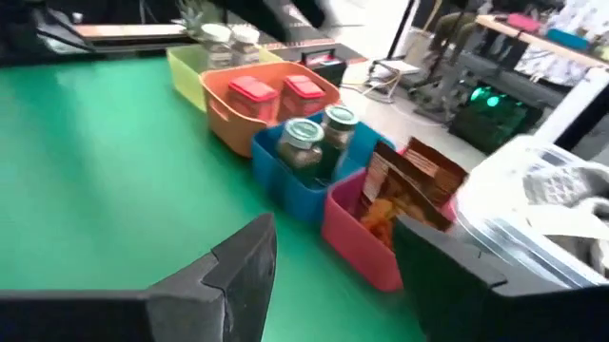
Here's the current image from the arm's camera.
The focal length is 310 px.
Point to any brown sachets. If it isn't there, say 'skip'. -> 413,180
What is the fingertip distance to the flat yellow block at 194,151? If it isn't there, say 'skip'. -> skip
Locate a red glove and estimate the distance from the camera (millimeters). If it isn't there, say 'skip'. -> skip
